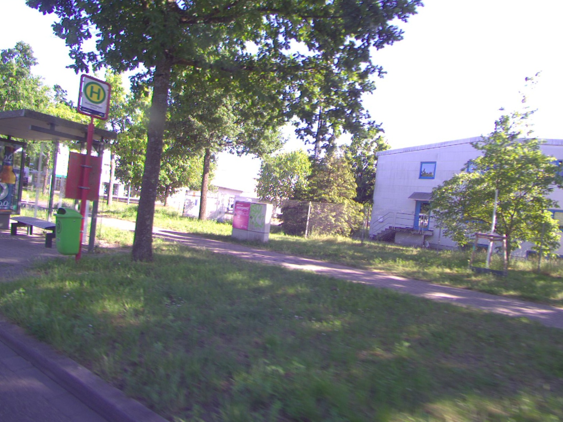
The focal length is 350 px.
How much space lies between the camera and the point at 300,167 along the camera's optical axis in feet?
160

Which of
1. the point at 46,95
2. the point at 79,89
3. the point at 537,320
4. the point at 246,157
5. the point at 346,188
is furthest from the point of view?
the point at 46,95

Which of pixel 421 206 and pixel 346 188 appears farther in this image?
pixel 421 206

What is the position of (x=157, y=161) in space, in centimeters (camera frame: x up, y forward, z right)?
(89, 673, -233)

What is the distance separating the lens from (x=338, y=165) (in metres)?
19.4

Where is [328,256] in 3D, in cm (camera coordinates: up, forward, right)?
(-137, 1066, 146)

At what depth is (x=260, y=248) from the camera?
37.5 feet

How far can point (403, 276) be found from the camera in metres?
8.71

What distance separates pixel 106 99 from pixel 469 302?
755cm

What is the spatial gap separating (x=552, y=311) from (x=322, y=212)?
11699 millimetres

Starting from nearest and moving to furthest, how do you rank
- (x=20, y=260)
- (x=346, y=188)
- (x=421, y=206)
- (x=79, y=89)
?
(x=79, y=89)
(x=20, y=260)
(x=346, y=188)
(x=421, y=206)

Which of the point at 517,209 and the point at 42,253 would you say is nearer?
the point at 42,253

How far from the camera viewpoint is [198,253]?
8.74 m

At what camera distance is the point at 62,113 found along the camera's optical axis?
18.4 meters

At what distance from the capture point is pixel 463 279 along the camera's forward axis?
8629 millimetres

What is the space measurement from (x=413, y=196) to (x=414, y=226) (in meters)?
2.21

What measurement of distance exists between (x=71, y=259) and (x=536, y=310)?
8.46 meters

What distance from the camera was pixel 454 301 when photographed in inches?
256

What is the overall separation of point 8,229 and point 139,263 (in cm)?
555

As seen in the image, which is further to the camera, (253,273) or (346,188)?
(346,188)

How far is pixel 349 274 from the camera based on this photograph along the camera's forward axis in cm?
831

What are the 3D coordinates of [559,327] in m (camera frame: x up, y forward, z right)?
(-1.81, 5.28, 4.49)

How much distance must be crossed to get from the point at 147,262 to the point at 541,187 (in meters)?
13.9
